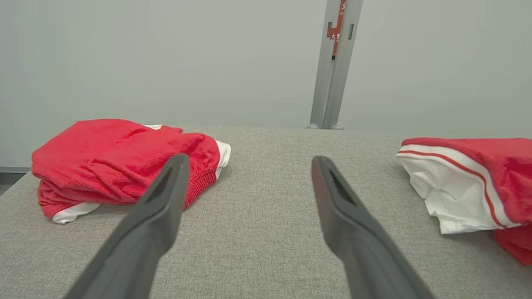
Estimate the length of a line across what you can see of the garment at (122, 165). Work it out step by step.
True size: about 19.2 cm
Edge pixels: (36, 176), (230, 152)
Size in pixels = sqrt((230 - 36)^2 + (176 - 152)^2) = 195 px
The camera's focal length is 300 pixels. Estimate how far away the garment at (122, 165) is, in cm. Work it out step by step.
Distance = focal length * true size / size in pixels = 300 * 19.2 / 195 = 29.5 cm
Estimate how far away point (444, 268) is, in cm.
24.2
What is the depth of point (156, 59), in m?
0.730
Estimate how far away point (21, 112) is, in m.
0.795
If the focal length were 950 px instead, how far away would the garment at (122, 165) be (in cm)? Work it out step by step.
Distance = focal length * true size / size in pixels = 950 * 19.2 / 195 = 93.5 cm
